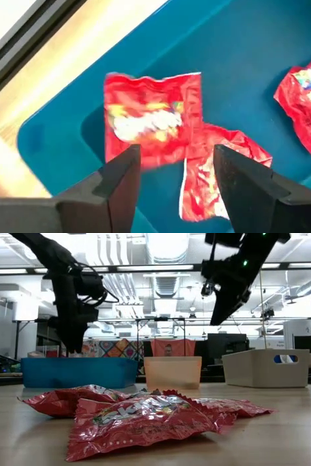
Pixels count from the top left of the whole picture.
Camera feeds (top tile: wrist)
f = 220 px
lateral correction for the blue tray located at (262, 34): Right: 7.8 cm
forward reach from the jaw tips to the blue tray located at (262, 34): 9.7 cm
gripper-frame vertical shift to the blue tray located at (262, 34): Up: 5.8 cm
